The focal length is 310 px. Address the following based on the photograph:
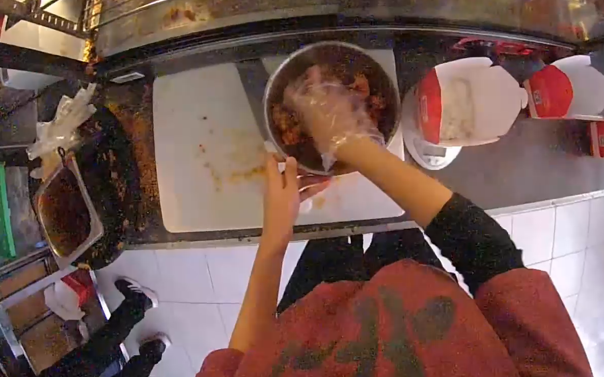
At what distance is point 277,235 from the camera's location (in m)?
0.387

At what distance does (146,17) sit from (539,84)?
2.154ft

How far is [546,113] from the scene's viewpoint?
41.1 centimetres

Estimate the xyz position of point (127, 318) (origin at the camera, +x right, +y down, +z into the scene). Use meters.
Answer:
(-0.989, 0.713, 1.438)

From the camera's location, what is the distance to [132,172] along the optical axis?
1.721 feet

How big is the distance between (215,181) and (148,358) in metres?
1.549

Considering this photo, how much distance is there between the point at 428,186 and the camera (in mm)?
324

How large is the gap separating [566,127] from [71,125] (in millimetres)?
999

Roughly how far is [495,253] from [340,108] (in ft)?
0.855

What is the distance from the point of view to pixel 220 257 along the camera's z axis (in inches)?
59.03

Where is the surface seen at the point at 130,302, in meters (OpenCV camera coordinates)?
(-0.959, 0.621, 1.449)

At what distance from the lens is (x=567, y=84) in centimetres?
34.8

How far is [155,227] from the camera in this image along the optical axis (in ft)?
1.823

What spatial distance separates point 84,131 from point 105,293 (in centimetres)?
133.5

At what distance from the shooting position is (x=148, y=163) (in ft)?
1.767

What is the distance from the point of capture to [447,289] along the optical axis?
25.3cm

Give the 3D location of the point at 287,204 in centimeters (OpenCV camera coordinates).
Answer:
(-1.9, 2.0, 40.5)
